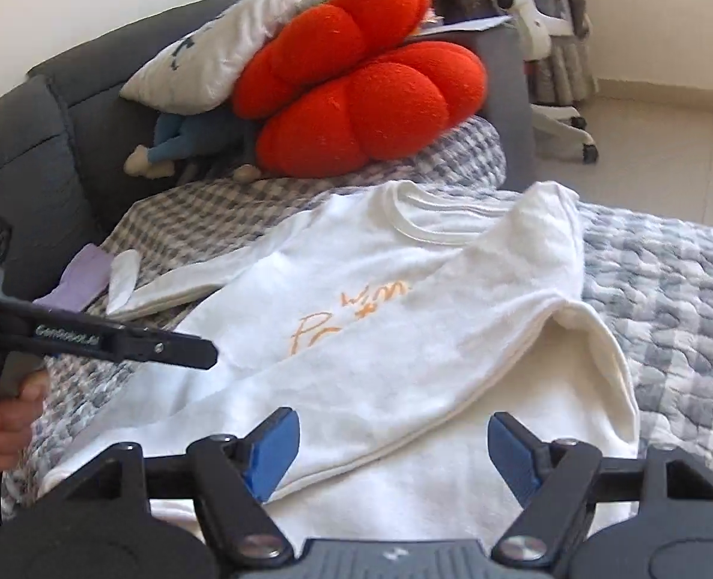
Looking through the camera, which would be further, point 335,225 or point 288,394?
point 335,225

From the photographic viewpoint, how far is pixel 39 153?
67.6 cm

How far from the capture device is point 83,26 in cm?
84.5

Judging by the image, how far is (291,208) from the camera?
21.06 inches

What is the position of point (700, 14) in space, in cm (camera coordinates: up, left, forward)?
(121.5, -142.2, 119.9)

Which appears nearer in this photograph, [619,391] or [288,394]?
[619,391]

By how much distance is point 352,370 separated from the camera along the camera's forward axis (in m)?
0.262

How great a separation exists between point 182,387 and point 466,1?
1.348m

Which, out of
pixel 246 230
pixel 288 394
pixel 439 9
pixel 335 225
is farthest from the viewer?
pixel 439 9

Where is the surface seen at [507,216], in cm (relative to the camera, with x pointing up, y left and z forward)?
(5.6, -11.4, 32.2)

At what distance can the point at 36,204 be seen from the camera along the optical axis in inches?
26.35

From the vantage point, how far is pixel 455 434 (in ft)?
0.671

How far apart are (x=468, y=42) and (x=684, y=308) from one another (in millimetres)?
612

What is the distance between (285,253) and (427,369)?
0.209 m

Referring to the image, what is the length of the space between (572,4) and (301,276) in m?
1.288

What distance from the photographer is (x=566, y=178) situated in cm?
123.1

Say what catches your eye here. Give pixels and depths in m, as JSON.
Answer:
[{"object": "folded sleeve", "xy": [449, 368], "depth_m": 0.241}, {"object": "purple cloth", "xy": [82, 277], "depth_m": 0.614}, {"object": "sweatshirt", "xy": [340, 295], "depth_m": 0.347}, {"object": "red knitted cushion", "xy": [364, 90], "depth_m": 0.524}, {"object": "white pillow", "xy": [220, 48], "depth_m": 0.586}]

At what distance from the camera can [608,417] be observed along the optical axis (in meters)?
0.181
